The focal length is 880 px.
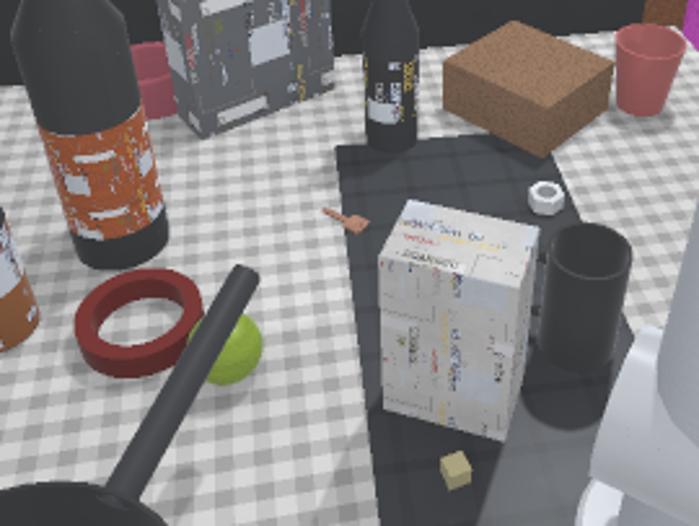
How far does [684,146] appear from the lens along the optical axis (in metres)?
0.95

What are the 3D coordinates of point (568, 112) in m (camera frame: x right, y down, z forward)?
(0.242, -0.166, 0.938)

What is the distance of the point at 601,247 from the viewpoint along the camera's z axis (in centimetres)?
71.7

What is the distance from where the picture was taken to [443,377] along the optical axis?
2.190ft

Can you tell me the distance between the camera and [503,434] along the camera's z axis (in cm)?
68.6

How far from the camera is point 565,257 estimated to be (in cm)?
73.1

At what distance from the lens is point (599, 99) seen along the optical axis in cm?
98.0

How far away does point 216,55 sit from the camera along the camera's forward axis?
94.3cm

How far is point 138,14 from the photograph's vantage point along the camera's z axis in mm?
1185

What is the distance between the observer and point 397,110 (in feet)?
3.04
